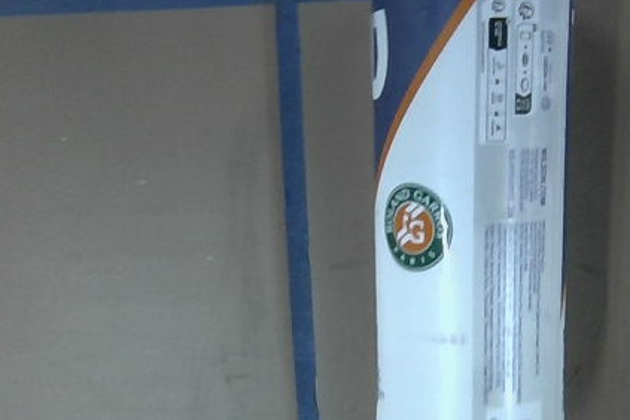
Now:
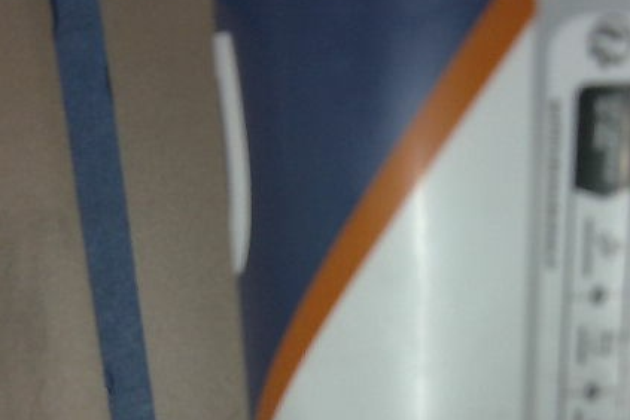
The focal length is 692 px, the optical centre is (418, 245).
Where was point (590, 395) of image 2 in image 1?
[496, 115]
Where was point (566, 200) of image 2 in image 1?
[486, 51]
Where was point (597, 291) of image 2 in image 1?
[497, 80]
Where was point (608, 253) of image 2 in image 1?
[500, 68]
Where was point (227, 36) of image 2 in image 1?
[382, 10]
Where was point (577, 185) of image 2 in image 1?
[489, 46]
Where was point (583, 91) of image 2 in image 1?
[490, 19]
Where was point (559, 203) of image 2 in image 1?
[484, 52]
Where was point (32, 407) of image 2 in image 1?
[245, 211]
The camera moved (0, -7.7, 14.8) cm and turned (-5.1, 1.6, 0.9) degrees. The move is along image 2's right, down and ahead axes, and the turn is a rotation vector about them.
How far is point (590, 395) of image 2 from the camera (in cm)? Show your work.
Match in image 1: (496, 115)
Lens distortion: small
With the camera's turn undone = (496, 115) rotated by (5.1, -1.6, -0.9) degrees = (475, 49)
Disparity in y = 49 − 395 = -346 px
Pixels from centre = 49 − 245 = -196 px
Depth = (focal length × move down − pixels from centre × move ahead) ÷ disparity = (692 × (-7.7) − (-196) × 14.8) ÷ (-346) = (-5328.4 − (-2900.8)) ÷ (-346) = -2427.6 ÷ (-346) = 7.0 cm
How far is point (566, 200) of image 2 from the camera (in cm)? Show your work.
Match in image 1: (486, 51)
Lens distortion: small
With the camera's turn undone = (486, 51) rotated by (5.1, -1.6, -0.9) degrees = (465, -18)
Disparity in y = -18 − 200 = -218 px
Pixels from centre = -18 − 245 = -263 px
Depth = (focal length × move down − pixels from centre × move ahead) ÷ disparity = (692 × (-7.7) − (-263) × 14.8) ÷ (-218) = (-5328.4 − (-3892.4)) ÷ (-218) = -1436 ÷ (-218) = 6.6 cm
